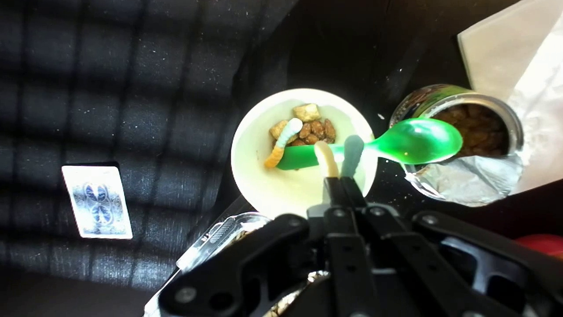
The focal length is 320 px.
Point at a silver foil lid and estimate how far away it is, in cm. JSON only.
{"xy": [469, 181], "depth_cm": 23.5}
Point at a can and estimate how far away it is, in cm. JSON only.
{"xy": [431, 99], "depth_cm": 24.7}
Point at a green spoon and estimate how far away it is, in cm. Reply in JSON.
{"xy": [421, 141], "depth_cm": 21.9}
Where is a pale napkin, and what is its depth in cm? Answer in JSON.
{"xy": [511, 45], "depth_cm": 27.1}
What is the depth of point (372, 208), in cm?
13.2
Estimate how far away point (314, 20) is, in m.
0.278
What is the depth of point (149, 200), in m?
0.355
